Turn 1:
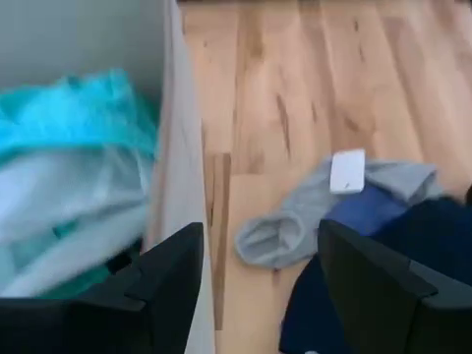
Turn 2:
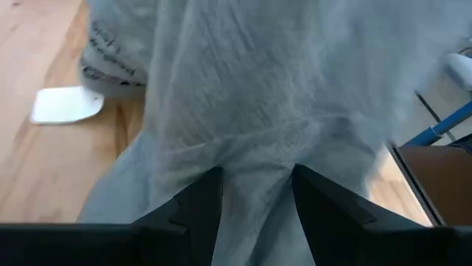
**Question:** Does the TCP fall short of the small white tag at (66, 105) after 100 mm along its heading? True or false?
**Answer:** False.

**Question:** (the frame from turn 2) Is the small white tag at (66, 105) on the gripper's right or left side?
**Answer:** left

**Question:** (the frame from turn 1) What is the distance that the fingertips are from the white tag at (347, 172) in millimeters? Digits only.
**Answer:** 253

